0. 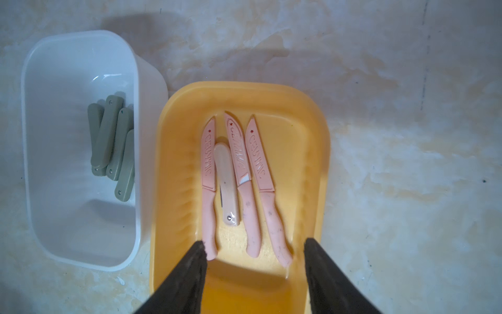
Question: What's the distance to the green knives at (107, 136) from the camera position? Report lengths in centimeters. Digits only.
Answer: 24.5

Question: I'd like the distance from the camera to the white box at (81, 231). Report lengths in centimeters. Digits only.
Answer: 24.5

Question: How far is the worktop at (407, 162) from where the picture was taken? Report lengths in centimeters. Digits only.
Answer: 19.1

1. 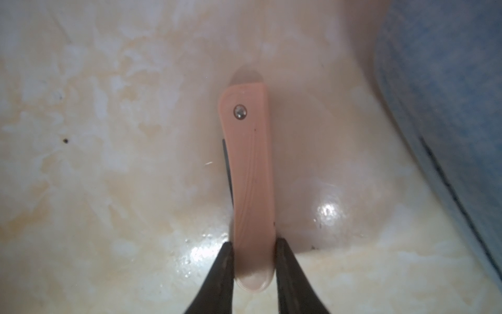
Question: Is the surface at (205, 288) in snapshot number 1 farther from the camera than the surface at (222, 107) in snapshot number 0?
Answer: No

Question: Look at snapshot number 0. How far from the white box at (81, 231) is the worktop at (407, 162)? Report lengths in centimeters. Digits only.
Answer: 42.0

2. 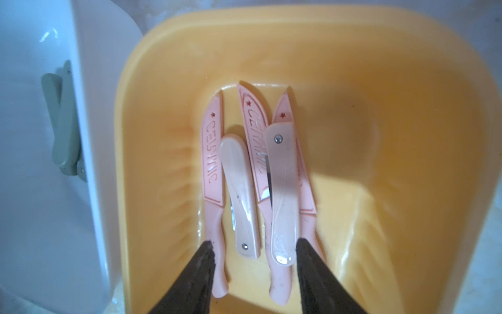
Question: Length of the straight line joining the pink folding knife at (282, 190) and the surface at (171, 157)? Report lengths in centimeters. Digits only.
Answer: 9.3

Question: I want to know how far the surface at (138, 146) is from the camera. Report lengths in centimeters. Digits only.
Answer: 11.5

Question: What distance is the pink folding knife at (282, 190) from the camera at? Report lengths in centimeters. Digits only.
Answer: 13.9

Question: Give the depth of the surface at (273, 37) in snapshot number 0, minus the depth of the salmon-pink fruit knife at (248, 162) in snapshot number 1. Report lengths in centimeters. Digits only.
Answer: 12.7

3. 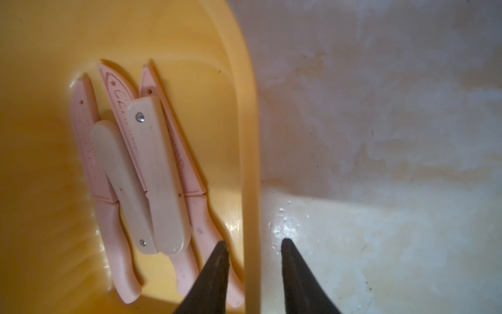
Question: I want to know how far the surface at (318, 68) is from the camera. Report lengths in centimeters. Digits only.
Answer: 10.8

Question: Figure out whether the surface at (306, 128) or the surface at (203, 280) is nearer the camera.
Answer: surface at (203, 280)

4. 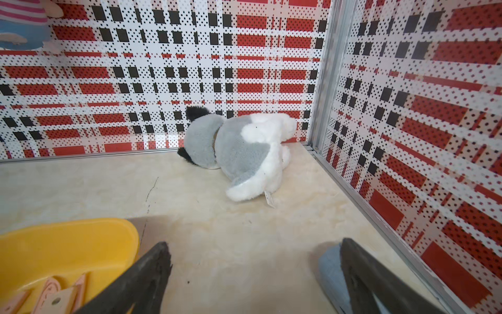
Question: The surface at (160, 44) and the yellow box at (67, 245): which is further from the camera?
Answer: surface at (160, 44)

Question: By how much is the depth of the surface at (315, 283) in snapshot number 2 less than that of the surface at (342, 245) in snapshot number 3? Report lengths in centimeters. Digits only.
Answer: 5.7

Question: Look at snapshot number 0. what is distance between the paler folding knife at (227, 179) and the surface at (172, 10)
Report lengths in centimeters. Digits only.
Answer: 22.4

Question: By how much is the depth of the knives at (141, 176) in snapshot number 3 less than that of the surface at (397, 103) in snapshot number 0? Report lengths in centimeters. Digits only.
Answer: 5.5

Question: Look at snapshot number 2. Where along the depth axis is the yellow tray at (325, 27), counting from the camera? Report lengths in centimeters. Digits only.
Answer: 7.5

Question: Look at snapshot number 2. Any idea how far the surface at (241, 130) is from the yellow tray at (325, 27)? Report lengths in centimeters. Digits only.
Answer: 8.8

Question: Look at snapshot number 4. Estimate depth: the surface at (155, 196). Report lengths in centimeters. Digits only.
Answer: 32.7

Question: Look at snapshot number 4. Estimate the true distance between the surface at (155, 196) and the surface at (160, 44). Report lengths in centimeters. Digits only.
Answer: 30.8

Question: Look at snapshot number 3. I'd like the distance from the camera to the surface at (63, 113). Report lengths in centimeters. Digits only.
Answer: 13.5

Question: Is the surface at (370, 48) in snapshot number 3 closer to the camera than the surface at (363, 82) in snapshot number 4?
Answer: Yes

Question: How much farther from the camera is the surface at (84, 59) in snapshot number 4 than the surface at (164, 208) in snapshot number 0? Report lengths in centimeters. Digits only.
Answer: 17.9

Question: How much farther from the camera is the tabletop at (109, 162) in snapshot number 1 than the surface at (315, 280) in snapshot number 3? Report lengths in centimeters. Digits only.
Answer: 2.9

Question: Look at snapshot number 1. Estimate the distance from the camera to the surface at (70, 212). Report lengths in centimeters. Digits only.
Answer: 10.8

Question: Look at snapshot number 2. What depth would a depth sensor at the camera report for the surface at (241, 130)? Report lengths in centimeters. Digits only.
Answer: 14.7

